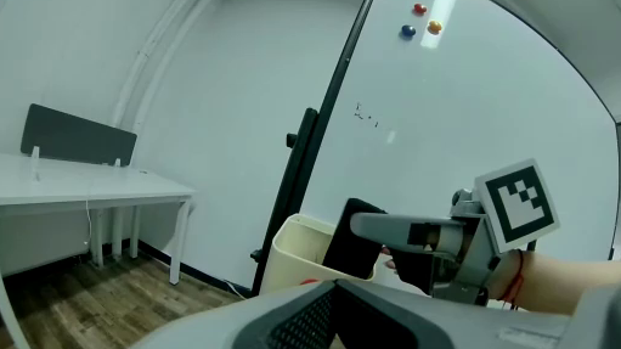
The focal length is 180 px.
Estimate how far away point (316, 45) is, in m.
1.136
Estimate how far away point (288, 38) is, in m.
1.140
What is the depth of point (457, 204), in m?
0.155
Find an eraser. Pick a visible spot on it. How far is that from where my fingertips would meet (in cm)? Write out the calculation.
Where the fingertips would meet: pixel (340, 278), depth ≈ 11.0 cm
Eraser: pixel (355, 238), depth ≈ 19.4 cm
Ahead = object depth − fingertip depth = 19.4 − 11.0 = 8.4 cm
Right of the fingertips ≈ 2.2 cm
Down from the fingertips ≈ -0.5 cm
Total distance = √(ahead² + right² + down²) = √(8.4² + 2.2² + (-0.5)²) = 8.7 cm
